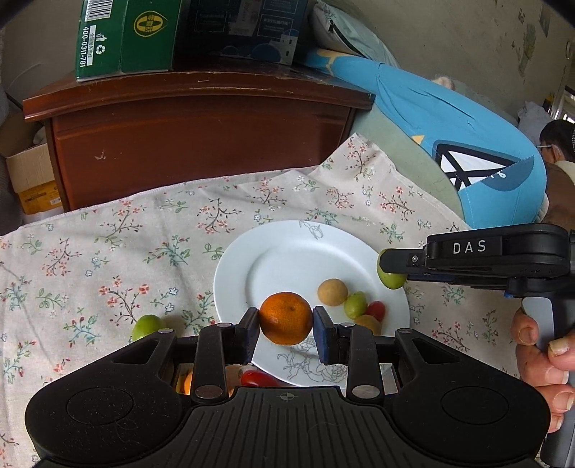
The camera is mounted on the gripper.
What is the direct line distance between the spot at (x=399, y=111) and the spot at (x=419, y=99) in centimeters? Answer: 4.0 centimetres.
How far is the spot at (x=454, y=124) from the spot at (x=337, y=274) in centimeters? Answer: 24.7 centimetres.
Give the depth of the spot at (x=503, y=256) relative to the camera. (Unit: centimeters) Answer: 9.5 centimetres.
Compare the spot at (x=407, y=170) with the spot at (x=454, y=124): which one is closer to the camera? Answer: The spot at (x=454, y=124).
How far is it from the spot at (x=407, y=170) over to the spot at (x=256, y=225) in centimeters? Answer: 23.2 centimetres.
